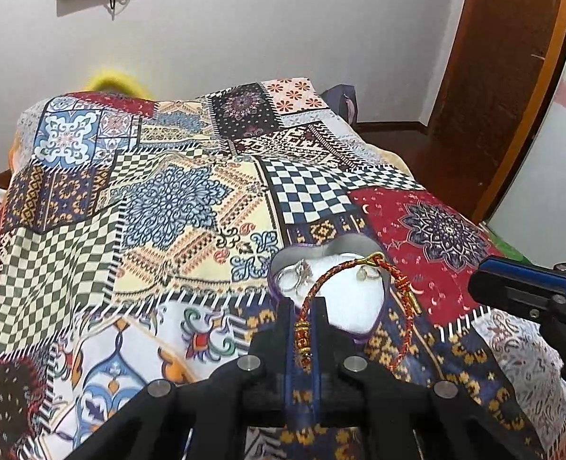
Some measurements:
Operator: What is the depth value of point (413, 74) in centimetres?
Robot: 167.4
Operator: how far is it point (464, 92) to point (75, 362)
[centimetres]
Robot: 217.5
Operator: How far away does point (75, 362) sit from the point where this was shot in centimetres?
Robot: 15.7
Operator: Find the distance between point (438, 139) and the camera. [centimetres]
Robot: 185.7
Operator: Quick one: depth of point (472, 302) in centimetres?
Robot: 22.5
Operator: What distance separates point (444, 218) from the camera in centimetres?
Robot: 32.2
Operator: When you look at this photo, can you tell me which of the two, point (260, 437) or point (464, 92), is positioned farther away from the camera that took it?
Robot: point (464, 92)
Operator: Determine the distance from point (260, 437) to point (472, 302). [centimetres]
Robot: 21.7
